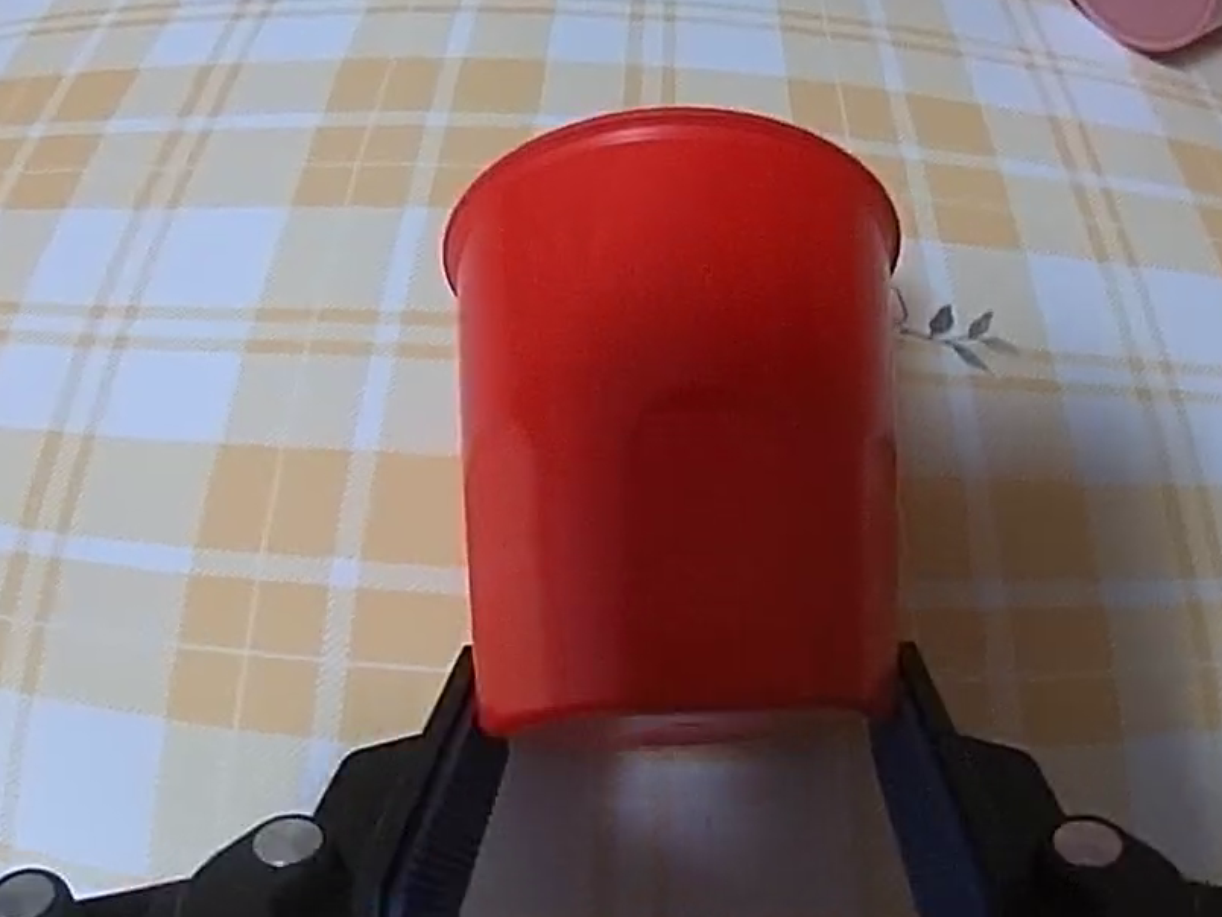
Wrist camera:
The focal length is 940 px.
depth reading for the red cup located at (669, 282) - 9.2 centimeters.
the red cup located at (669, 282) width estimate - 4.8 centimeters.
